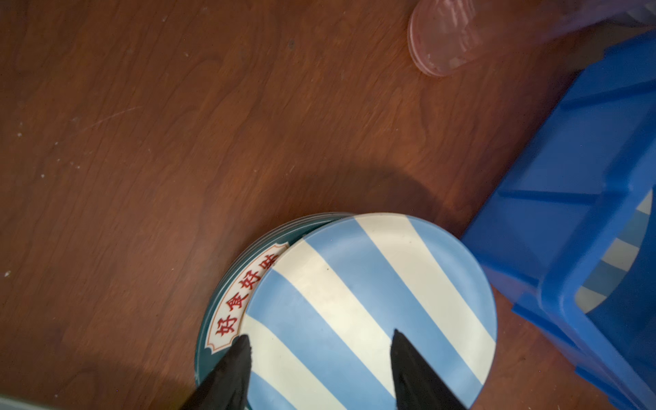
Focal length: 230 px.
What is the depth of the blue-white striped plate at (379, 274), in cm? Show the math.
Real span ≈ 19.1 cm
Opposite edges: (245, 311), (495, 311)
Span in the image = 495 - 245 = 250 px
Distance from the camera = focal length × real span / span in the image = 230 × 19.1 / 250 = 17.6 cm
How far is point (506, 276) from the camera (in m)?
0.174
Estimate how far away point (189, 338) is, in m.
0.185
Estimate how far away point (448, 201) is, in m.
0.220
